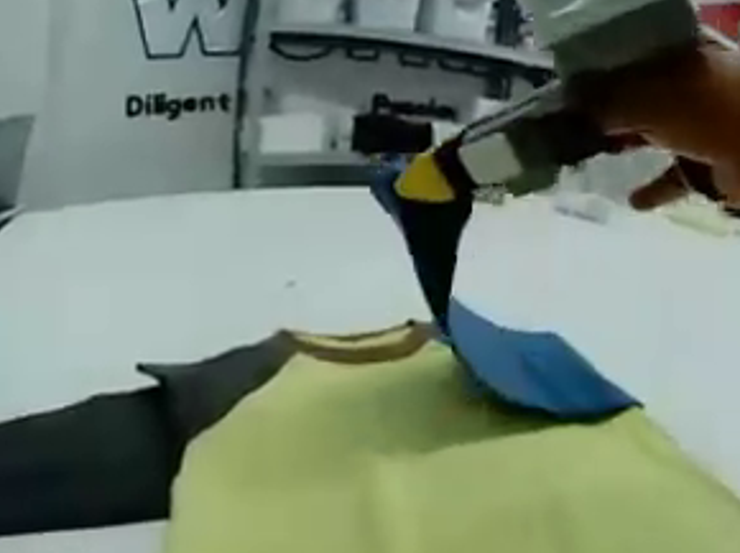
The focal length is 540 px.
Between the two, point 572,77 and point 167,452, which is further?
point 167,452

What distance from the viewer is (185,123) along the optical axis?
2532 millimetres

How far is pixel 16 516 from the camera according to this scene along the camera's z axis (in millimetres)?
238

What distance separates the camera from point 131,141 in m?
2.45

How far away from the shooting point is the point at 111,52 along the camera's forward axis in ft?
7.45

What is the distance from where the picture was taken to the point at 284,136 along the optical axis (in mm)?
2157

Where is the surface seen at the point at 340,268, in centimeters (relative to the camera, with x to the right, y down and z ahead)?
(-3.5, -1.0, 65.8)

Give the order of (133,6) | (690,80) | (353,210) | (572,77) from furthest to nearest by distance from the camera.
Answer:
(133,6)
(353,210)
(572,77)
(690,80)

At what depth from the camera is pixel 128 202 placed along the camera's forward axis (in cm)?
101.0

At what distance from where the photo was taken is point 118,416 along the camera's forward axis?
0.34 metres

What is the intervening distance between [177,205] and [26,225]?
0.997 ft

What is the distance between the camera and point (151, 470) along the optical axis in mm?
287

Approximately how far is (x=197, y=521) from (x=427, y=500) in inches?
4.93

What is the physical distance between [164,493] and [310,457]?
8.9 centimetres

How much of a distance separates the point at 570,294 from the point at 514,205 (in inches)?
22.73

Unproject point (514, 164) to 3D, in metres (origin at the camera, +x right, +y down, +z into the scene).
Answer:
(0.061, -0.051, 0.229)

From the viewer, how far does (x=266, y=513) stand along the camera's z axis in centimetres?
26.1

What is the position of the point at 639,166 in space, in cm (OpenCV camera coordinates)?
(84.4, -38.5, 157.7)

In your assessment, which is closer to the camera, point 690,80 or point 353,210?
point 690,80

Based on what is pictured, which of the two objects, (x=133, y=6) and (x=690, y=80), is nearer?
(x=690, y=80)

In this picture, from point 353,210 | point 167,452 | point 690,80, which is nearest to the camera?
point 690,80

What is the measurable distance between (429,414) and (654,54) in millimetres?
266

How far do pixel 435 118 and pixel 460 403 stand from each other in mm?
2821
